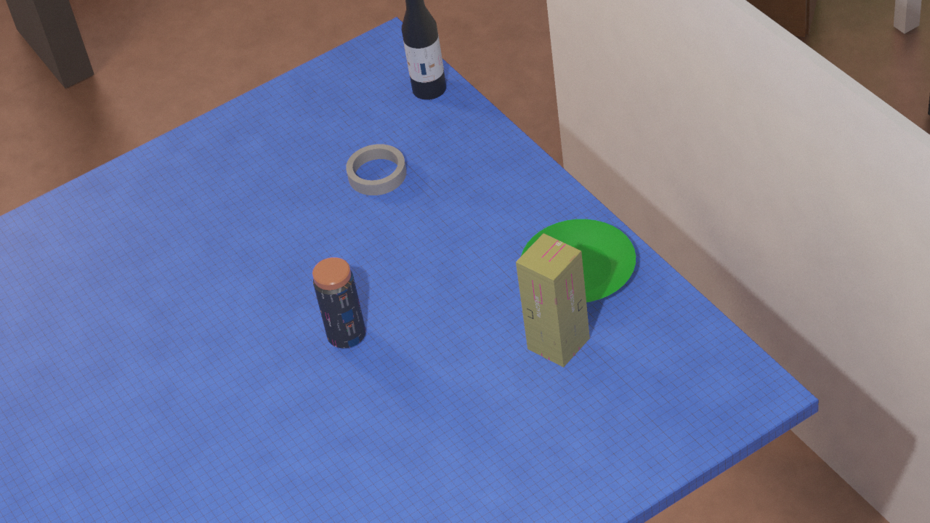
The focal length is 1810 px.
the depth at the box at (553,299)?
Options: 1.7ft | 8.4ft | 5.0ft | 2.9ft
8.4ft
Say the depth of the spot at (564,318).
Options: 14.5ft | 8.6ft
8.6ft
What's the depth of the jar at (338,302) in this frame?
Options: 17.3ft | 6.2ft | 12.3ft | 8.7ft
8.7ft
Which of the spot at (457,64) or the spot at (157,394) is the shorter distance from the camera?
Options: the spot at (157,394) | the spot at (457,64)
the spot at (157,394)
Work out how far the spot at (278,406) is from the jar at (338,302).
Options: 0.4ft | 0.6ft
0.6ft
What distance separates the spot at (278,406) from the camera?
Options: 8.8ft | 4.6ft | 2.4ft
8.8ft
How far away does the spot at (830,208) sit from the point where this was shot?
Options: 2.2ft | 1.1ft | 4.7ft | 9.7ft
9.7ft
